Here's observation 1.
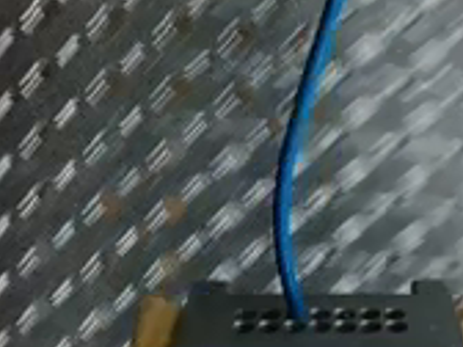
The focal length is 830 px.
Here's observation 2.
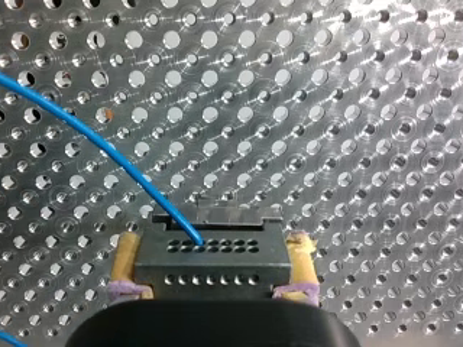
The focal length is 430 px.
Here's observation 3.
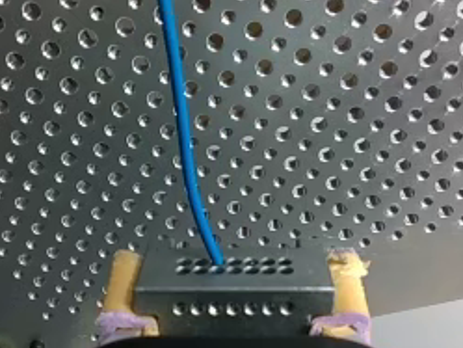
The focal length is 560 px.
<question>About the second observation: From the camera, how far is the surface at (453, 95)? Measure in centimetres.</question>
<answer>26.4 cm</answer>
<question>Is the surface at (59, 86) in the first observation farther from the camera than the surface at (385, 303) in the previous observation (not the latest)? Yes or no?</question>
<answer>no</answer>
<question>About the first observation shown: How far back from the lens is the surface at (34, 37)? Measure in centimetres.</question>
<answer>26.4 cm</answer>
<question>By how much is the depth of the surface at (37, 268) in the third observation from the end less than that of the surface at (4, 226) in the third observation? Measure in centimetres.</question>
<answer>6.9 cm</answer>
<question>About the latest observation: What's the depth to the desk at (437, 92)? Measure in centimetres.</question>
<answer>29.8 cm</answer>
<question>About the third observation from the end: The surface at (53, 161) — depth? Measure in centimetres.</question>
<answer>26.9 cm</answer>
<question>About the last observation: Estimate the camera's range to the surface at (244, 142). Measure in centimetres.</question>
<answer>31.6 cm</answer>
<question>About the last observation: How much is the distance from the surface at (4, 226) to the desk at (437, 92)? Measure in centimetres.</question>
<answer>26.3 cm</answer>
